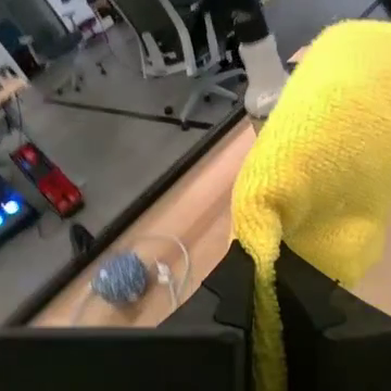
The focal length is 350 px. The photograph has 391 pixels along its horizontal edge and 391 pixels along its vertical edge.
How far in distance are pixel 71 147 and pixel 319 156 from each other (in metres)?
3.200

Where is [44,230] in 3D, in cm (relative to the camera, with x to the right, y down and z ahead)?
(-94.4, 22.5, 231.6)

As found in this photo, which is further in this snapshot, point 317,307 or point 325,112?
point 325,112

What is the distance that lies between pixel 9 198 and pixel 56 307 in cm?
210.9

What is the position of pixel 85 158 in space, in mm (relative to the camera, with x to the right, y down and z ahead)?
(-841, -289, 2811)

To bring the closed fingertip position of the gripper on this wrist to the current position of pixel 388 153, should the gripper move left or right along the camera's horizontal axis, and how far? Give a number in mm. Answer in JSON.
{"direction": "right", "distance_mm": 39}

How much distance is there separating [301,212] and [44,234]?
2410 millimetres

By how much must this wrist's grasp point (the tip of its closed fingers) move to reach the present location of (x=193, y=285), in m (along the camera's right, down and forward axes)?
(-0.021, 0.087, 0.315)

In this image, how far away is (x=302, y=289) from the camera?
71 millimetres

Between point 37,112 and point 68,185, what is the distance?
238.7 cm

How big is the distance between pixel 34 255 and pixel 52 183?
1.453 ft

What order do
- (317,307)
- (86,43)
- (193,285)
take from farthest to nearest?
1. (86,43)
2. (193,285)
3. (317,307)

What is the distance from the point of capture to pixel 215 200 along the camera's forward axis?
52.8 centimetres

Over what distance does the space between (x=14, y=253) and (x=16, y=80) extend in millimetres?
1037

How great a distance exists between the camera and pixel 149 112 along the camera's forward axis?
10.000ft

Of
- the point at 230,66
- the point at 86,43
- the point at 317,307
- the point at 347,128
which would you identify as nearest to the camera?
the point at 317,307

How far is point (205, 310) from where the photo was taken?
6.4 cm

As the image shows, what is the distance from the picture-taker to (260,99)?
0.404 m

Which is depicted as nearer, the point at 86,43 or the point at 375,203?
the point at 375,203

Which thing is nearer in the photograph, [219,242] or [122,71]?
[219,242]

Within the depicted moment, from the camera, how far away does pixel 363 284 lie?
1.093ft

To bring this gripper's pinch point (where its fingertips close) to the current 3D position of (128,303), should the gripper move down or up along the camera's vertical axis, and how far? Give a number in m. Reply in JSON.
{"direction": "down", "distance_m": 0.112}

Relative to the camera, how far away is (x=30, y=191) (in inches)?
97.83

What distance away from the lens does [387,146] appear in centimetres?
10.3

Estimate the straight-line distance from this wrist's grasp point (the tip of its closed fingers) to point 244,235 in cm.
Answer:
1.9

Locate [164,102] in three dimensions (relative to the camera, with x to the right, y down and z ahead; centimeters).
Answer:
(-25.6, -79.7, 306.7)

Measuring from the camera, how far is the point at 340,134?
9.9 centimetres
